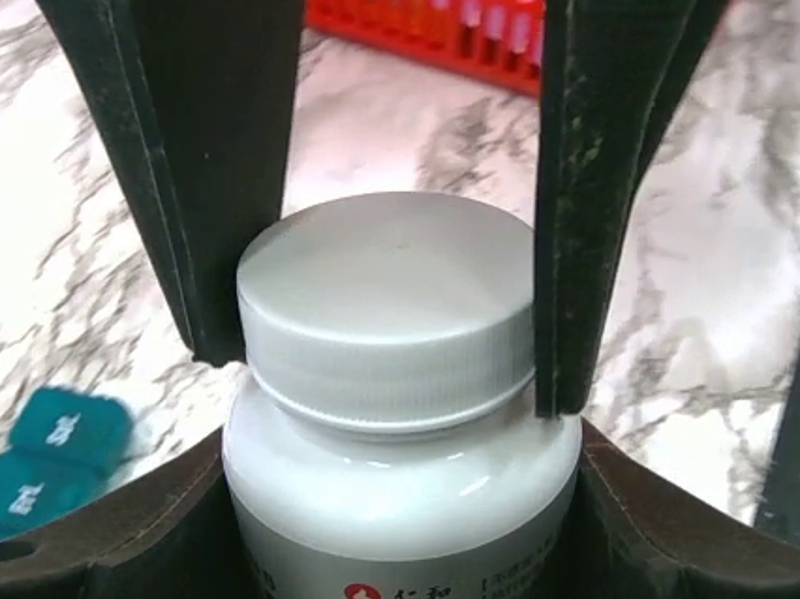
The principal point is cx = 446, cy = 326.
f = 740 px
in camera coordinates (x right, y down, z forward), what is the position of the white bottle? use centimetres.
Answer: -0.5, 1.8, 8.4
